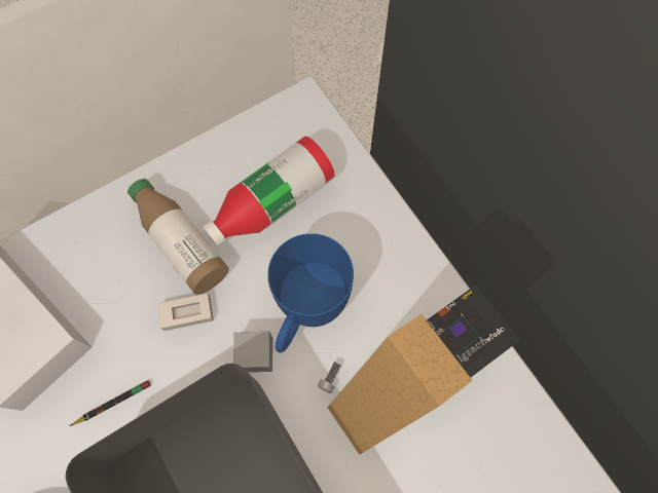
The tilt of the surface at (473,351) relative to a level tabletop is 0°.
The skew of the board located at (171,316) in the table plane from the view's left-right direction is 12°.
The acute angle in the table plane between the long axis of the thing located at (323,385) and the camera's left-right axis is 63°.
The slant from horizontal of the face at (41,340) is 0°.
